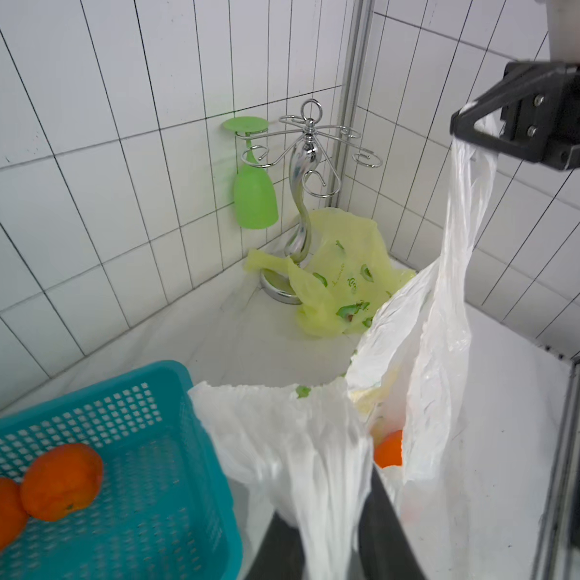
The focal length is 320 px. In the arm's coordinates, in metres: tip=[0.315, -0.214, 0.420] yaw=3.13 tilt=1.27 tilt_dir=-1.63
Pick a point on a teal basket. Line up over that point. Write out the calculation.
Teal basket: pixel (158, 528)
Spot straight below the gripper: (328, 475)
Error right in the image ≈ -0.154 m
Error up in the image ≈ 0.063 m (measured parallel to the ground, though from here the point appears below the landing spot)
Image right, in the arm's axes = (cos(yaw), sin(yaw)) = (cos(3.13), sin(3.13)) = (-1.000, 0.012)
Image up, in the arm's axes = (-sin(yaw), cos(yaw)) = (-0.012, -1.000)
Move = error right × image right + error up × image up = -0.154 × (-1.000, 0.012) + 0.063 × (-0.012, -1.000) = (0.153, -0.065) m
Goal = tip + move = (0.315, -0.214) + (0.153, -0.065) = (0.468, -0.279) m
Length of the move = √(0.153² + (-0.065)²) = 0.166 m
Lined up before the move (within 0.02 m)? 0.166 ≥ 0.02, so no
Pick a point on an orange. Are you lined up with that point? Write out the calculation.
Orange: pixel (62, 484)
Spot straight below the gripper: (328, 475)
Error right in the image ≈ -0.250 m
Error up in the image ≈ 0.085 m (measured parallel to the ground, though from here the point appears below the landing spot)
Image right, in the arm's axes = (cos(yaw), sin(yaw)) = (cos(3.13), sin(3.13)) = (-1.000, 0.012)
Image up, in the arm's axes = (-sin(yaw), cos(yaw)) = (-0.012, -1.000)
Move = error right × image right + error up × image up = -0.250 × (-1.000, 0.012) + 0.085 × (-0.012, -1.000) = (0.249, -0.088) m
Goal = tip + move = (0.315, -0.214) + (0.249, -0.088) = (0.564, -0.302) m
Length of the move = √(0.249² + (-0.088)²) = 0.264 m
Lined up (within 0.02 m)? 0.264 ≥ 0.02, so no
